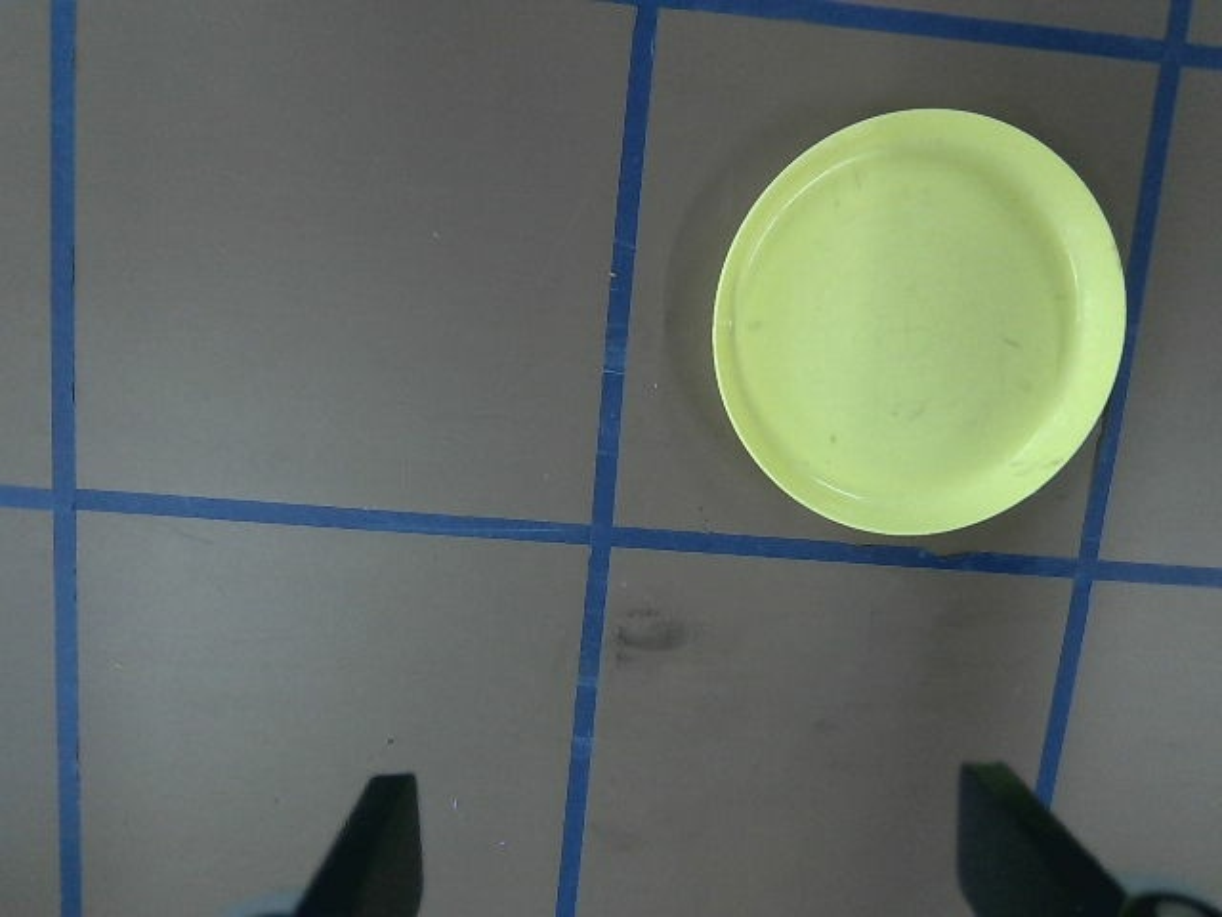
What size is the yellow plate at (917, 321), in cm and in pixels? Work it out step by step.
True size: about 18.6 cm
Edges: (919, 109), (919, 535)
Size in pixels = 535 - 109 = 426 px
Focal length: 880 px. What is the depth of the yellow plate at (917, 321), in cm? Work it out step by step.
Distance = focal length * true size / size in pixels = 880 * 18.6 / 426 = 38.4 cm
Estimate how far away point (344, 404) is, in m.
0.395
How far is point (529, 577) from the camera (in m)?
0.414
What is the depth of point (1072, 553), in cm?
42.6
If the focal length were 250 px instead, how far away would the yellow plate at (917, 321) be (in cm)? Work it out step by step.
Distance = focal length * true size / size in pixels = 250 * 18.6 / 426 = 10.9 cm
